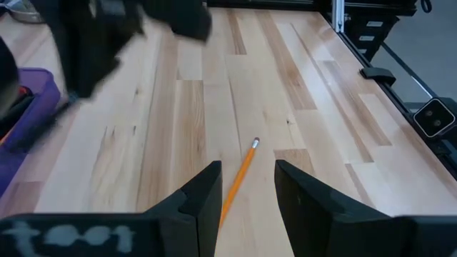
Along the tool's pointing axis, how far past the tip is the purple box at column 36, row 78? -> Approximately 220 mm.
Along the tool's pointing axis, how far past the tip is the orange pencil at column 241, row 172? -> Approximately 149 mm.
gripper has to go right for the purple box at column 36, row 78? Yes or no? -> No.
